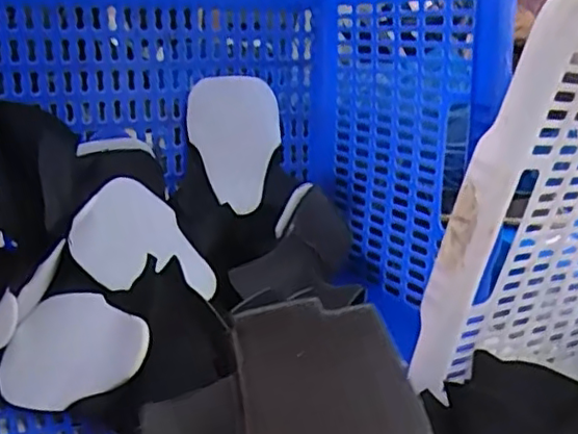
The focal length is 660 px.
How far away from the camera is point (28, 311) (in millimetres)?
570

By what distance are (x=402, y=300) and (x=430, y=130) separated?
0.177 m

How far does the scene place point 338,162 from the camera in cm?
75.3

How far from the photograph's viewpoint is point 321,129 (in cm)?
73.9

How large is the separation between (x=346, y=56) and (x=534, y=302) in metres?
0.316

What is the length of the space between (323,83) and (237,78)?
0.109 meters

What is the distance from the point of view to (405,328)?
2.267 ft

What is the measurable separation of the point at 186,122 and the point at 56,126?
140 mm

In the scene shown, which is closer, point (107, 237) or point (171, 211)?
point (107, 237)

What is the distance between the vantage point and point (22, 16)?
0.600 metres

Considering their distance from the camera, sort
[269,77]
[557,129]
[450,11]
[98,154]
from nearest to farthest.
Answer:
[557,129], [450,11], [98,154], [269,77]

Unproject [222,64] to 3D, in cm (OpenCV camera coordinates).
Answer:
(-6.7, -15.5, 66.7)

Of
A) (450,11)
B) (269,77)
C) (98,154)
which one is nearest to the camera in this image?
(450,11)

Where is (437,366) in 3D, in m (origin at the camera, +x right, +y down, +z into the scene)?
(0.117, 0.119, 0.529)

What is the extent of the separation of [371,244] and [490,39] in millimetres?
242

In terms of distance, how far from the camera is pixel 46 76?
0.596 m

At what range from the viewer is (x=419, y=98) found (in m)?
0.613

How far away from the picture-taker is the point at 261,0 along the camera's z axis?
71.1 centimetres

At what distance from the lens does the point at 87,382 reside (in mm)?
516

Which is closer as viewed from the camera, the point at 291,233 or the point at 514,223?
the point at 514,223

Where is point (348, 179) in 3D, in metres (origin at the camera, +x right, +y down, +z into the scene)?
(0.066, -0.041, 0.732)

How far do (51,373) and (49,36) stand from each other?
0.988 feet
